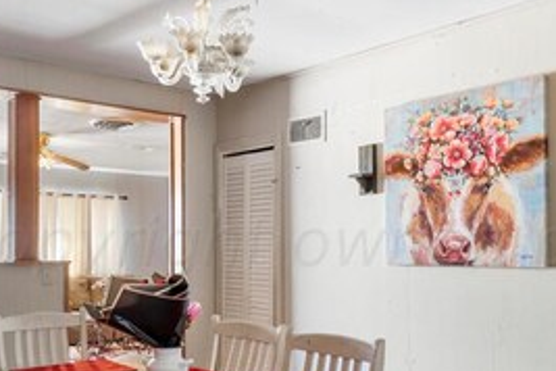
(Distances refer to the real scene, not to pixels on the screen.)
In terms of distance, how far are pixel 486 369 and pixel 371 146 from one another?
1319mm

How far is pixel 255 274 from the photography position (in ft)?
13.8

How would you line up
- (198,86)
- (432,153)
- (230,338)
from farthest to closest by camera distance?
(432,153) > (230,338) > (198,86)

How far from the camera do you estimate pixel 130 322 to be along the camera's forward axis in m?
1.92

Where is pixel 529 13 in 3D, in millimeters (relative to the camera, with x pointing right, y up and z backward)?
(1119, 755, -2977)

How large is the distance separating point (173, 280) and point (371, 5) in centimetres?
167

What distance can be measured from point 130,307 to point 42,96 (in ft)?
7.37

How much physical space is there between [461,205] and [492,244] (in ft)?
0.82

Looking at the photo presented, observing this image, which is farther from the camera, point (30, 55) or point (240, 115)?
point (240, 115)

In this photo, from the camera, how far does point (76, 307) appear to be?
7794 millimetres

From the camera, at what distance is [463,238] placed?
10.1 feet

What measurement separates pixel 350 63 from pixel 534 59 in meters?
1.10

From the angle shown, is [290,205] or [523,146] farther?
[290,205]

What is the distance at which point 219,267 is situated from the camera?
4466 millimetres

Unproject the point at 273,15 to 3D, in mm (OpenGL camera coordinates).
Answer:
(-31, 798, -3081)

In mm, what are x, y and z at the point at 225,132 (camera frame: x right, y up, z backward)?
(-386, 366, -4514)

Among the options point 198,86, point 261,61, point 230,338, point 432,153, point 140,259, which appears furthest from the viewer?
point 140,259

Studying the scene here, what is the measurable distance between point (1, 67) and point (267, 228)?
1.90 meters

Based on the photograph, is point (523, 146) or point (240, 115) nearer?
point (523, 146)

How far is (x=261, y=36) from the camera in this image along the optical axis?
337 centimetres

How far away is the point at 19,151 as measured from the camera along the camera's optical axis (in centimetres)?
360

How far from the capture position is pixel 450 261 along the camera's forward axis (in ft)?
10.2

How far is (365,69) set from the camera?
12.1ft
